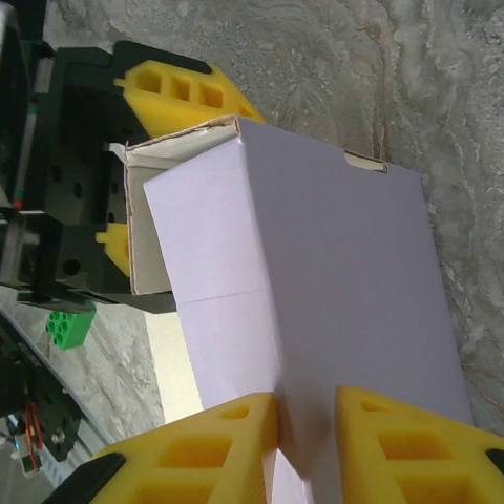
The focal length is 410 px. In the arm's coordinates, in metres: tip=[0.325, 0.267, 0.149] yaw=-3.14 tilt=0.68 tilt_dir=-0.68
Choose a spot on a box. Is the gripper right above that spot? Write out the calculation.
Box: pixel (294, 246)
Going straight down, the gripper lands at: (308, 406)
Offset right in the picture ≈ -0.005 m
Offset up in the picture ≈ 0.036 m
Picture right, in the arm's axes = (cos(yaw), sin(yaw)) = (cos(-3.14), sin(-3.14)) = (-1.000, -0.002)
Picture up, in the arm's axes = (-sin(yaw), cos(yaw)) = (0.002, -1.000)
Move = offset right × picture right + offset up × picture up = -0.005 × (-1.000, -0.002) + 0.036 × (0.002, -1.000) = (0.005, -0.036) m
Target = tip + move = (0.325, 0.267) + (0.005, -0.036) = (0.330, 0.231) m
Length of the move = √(0.005² + (-0.036)²) = 0.036 m
Lined up (within 0.02 m)? 0.036 ≥ 0.02, so no
